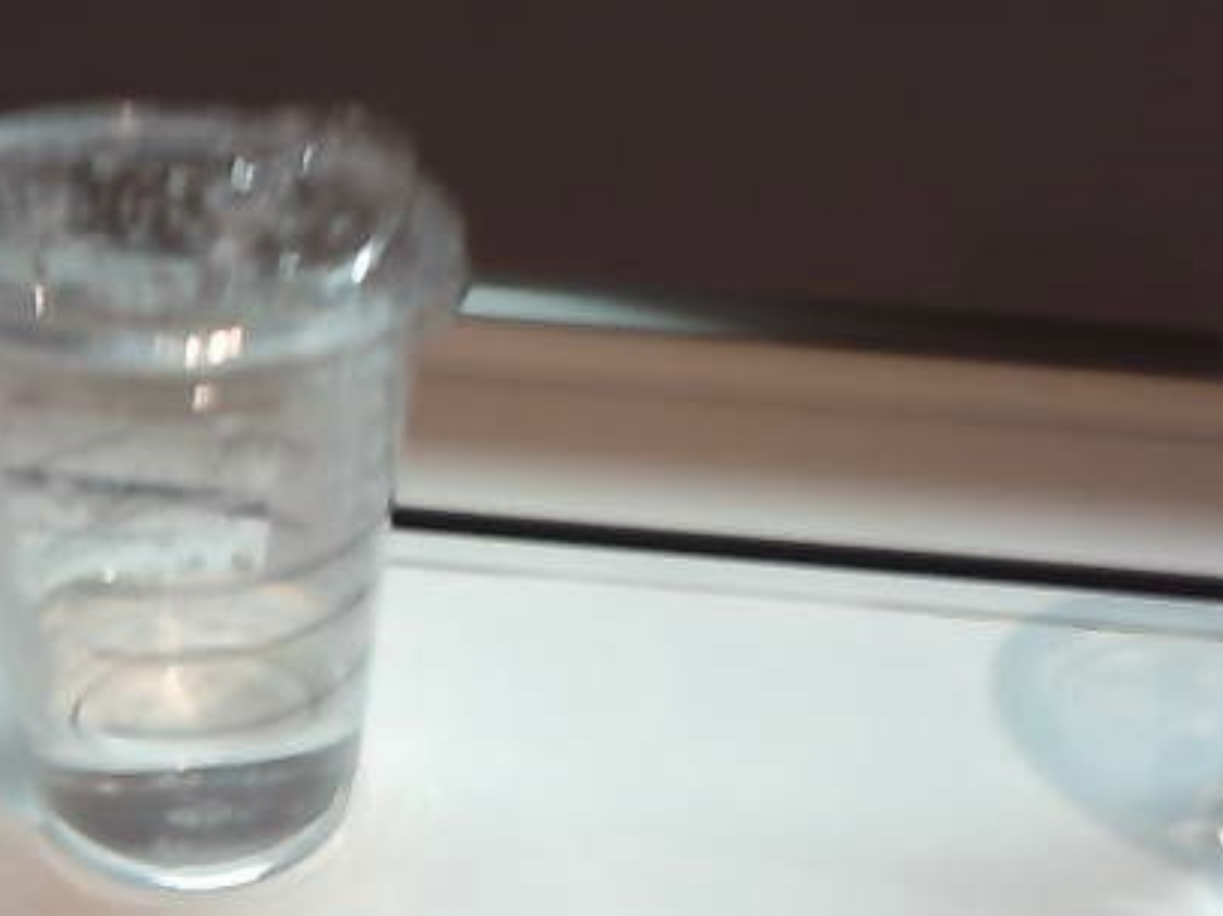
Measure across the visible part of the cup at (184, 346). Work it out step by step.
Actual size ≈ 13.4 cm
Opposite edges: (94, 107), (350, 784)
Size in pixels = √((350 - 94)² + (784 - 107)²) = 724 px
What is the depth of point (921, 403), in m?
0.449
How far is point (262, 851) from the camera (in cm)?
26.4
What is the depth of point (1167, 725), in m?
0.321
